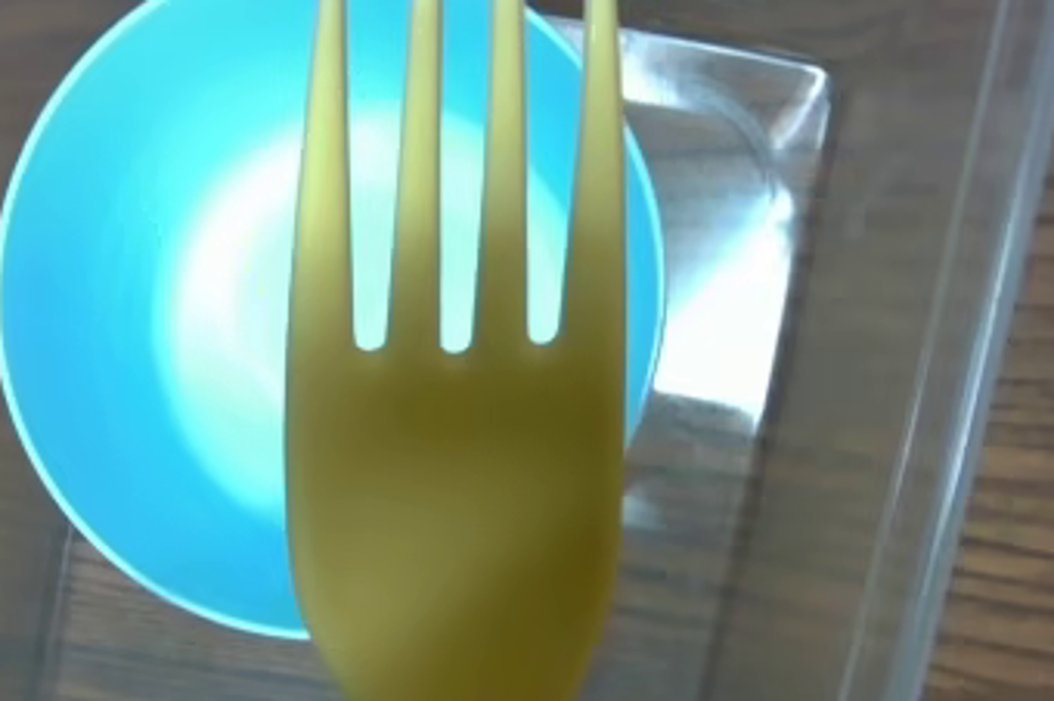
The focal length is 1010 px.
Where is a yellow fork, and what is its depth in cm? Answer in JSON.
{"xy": [451, 448], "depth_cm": 8.9}
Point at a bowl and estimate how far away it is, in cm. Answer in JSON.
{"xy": [147, 215], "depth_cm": 20.5}
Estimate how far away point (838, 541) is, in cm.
22.6
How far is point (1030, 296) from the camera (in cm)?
21.7
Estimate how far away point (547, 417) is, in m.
0.090
